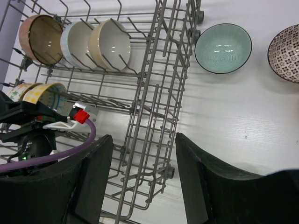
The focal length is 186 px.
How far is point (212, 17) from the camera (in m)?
0.457
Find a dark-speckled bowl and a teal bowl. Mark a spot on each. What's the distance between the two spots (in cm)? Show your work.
Dark-speckled bowl: at (285, 52), depth ≈ 37.7 cm
Teal bowl: at (224, 48), depth ≈ 41.4 cm
Gap across the image ≈ 11.5 cm
Depth gap = 41.4 − 37.7 = 3.7 cm
Distance = √(gap across the image² + depth gap²) = √(11.5² + 3.7²) = 12.1 cm
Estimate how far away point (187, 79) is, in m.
0.451
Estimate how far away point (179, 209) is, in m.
0.408
